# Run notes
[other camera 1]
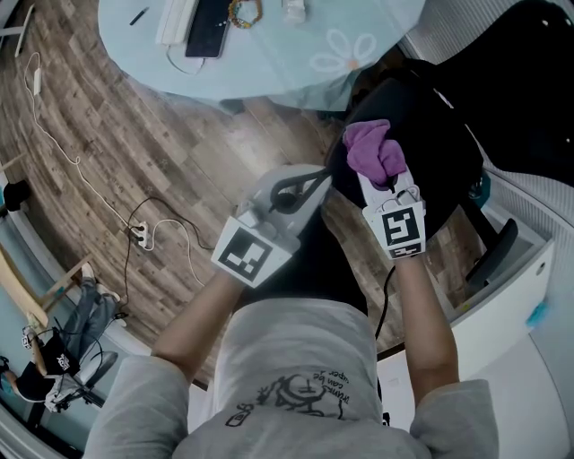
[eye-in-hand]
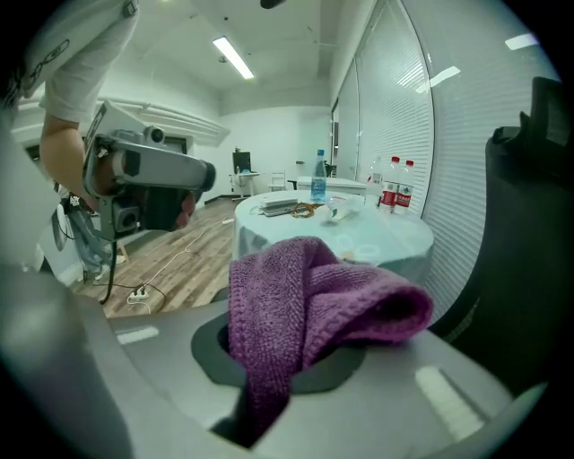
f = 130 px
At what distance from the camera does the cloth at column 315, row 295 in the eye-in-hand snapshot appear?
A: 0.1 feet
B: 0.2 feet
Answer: B
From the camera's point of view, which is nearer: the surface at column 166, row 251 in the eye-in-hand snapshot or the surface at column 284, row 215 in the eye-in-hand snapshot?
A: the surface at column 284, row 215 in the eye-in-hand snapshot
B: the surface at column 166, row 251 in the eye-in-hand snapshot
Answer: A
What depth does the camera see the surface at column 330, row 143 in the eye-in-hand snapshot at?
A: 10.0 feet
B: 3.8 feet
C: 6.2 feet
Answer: A
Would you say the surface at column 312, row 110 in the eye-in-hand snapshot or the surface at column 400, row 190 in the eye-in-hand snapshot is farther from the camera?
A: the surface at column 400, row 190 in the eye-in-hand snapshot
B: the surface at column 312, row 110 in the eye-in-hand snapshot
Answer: B
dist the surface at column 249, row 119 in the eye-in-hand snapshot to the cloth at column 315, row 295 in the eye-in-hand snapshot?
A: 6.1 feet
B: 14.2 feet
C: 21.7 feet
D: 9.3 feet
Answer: B
